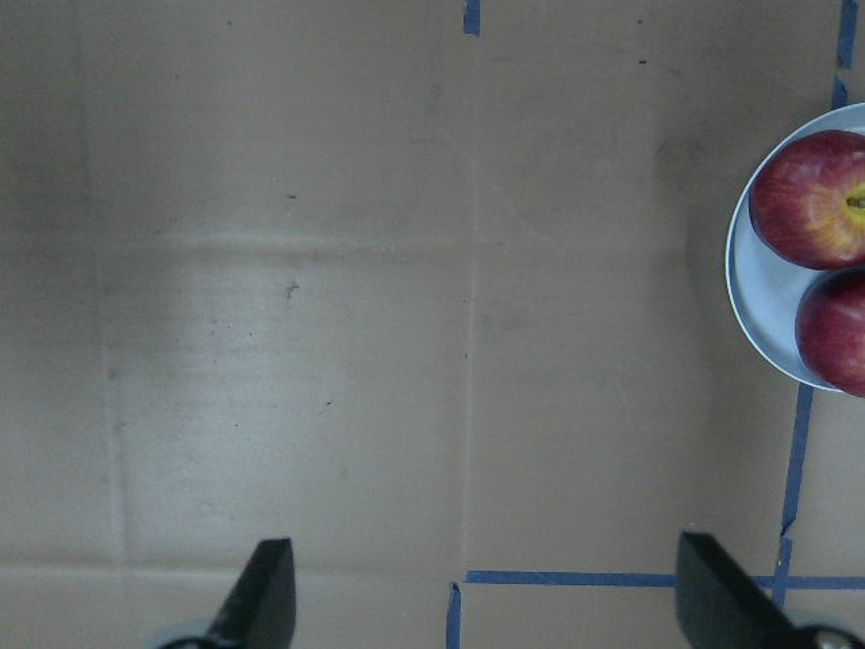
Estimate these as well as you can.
[request] Compute the distance between the fingertips and the apple at (x=806, y=199). Give it in mm. A rough figure will do.
[reply] Measured from the fingertips, the apple at (x=806, y=199) is 292 mm away.
[request] how far to strafe and how far to raise or lower to aim at the plate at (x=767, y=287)
Give it in mm. A rough figure will do.
[reply] For a straight-on approach to the plate, shift the end effector 206 mm to the right and 59 mm up.
[request] How much approach distance remains between the fingertips and the plate? Give it in mm. A rough figure will do.
[reply] In the gripper's forward direction, the gap from the tips to the plate measures 257 mm.
